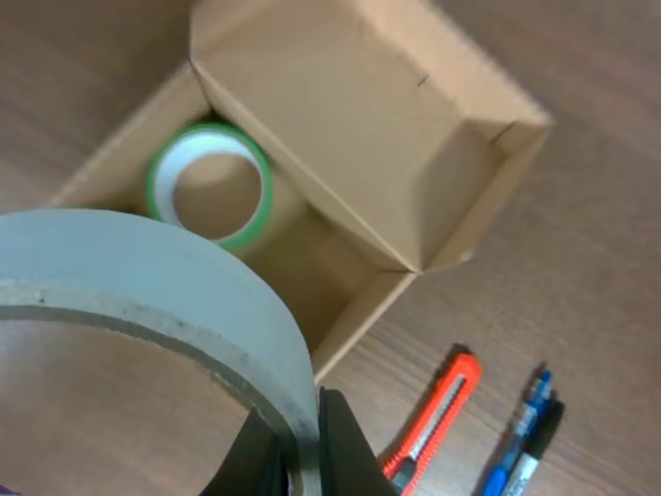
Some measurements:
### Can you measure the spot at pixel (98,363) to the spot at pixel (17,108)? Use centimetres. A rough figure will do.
23

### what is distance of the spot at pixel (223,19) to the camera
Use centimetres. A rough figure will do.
28

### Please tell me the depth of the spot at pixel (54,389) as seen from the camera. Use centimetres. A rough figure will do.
35

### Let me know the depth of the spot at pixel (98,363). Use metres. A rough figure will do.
0.36

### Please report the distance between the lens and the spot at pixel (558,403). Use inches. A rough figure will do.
15

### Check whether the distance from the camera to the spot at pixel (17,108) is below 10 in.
No

